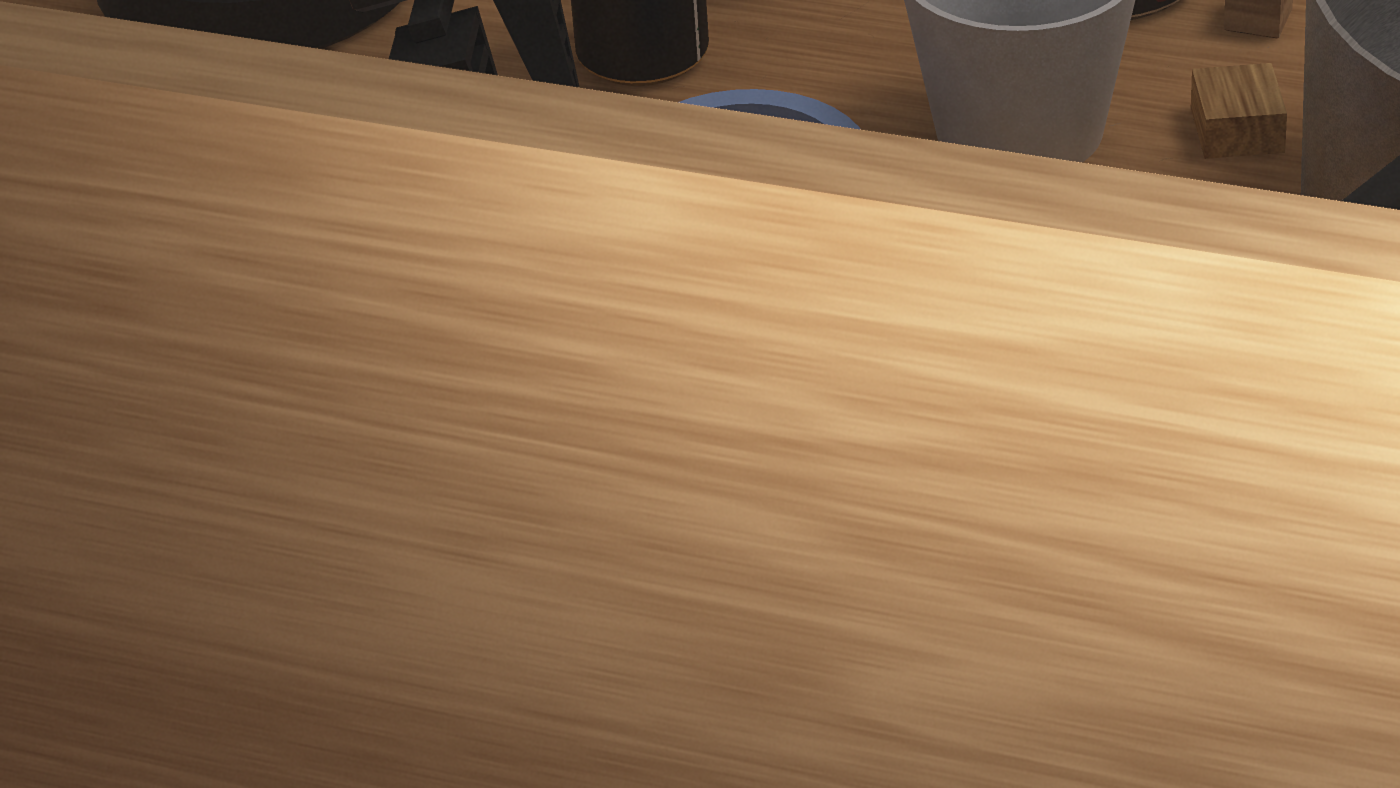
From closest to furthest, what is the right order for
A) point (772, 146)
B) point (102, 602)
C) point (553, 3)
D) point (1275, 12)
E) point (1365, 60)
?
point (772, 146)
point (102, 602)
point (553, 3)
point (1365, 60)
point (1275, 12)

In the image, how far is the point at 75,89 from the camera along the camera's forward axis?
0.675 meters

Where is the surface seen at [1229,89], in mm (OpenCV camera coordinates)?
(200, -115, 1356)

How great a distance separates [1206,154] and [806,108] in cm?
15.1

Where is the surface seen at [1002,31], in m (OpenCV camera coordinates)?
(0.109, -0.130, 1.293)

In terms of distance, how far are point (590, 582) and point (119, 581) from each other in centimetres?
11.1

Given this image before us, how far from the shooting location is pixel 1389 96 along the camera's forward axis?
3.912ft

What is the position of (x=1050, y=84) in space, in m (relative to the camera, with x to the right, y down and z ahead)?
(0.128, -0.113, 1.314)

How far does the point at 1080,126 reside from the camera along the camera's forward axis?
133.8 centimetres

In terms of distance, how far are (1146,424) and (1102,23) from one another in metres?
0.682

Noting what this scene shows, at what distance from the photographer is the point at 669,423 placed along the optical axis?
2.222 feet

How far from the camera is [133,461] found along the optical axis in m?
0.734

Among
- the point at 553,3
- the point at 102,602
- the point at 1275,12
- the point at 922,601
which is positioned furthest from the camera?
the point at 1275,12

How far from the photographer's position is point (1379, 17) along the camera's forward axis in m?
1.328

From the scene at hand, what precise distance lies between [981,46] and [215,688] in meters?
0.601

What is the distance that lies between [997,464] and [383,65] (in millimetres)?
136

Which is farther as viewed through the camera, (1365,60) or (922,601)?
(1365,60)

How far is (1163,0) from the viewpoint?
1424 millimetres

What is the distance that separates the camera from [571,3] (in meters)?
1.408

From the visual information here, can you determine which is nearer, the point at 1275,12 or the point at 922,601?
the point at 922,601

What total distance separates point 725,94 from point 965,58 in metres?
0.101

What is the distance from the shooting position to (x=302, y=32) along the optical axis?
56.42 inches
